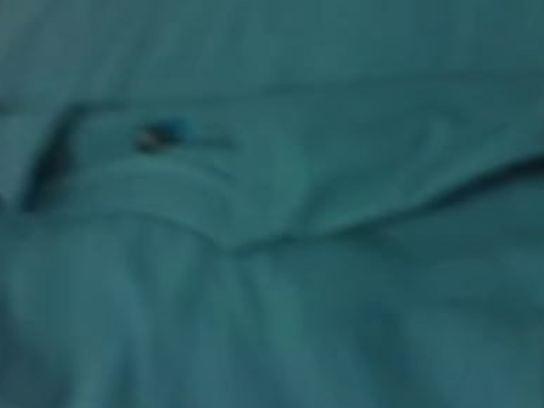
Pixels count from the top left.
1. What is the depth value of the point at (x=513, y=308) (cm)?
Roughly 29.2 cm
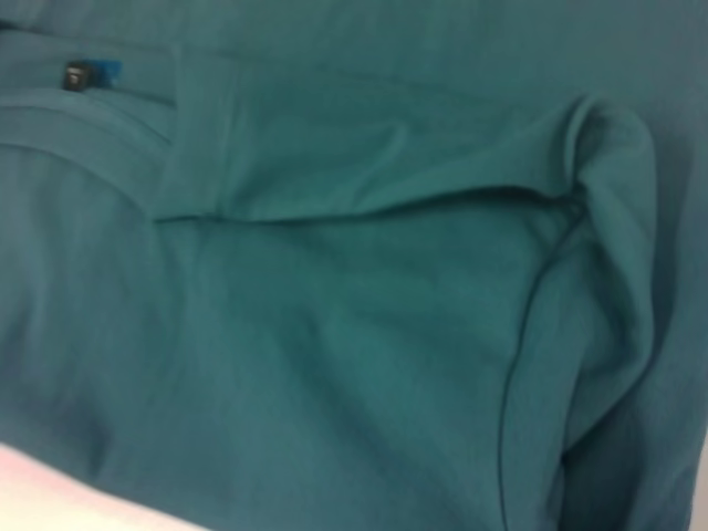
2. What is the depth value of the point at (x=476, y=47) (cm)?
Roughly 27.8 cm
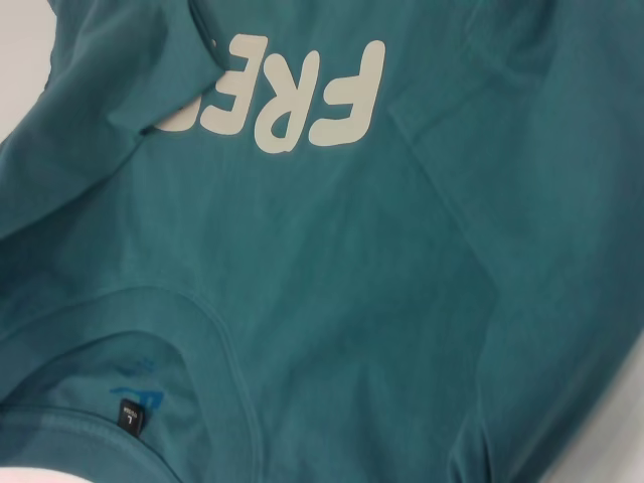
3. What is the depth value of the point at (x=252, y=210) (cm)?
Roughly 29.6 cm
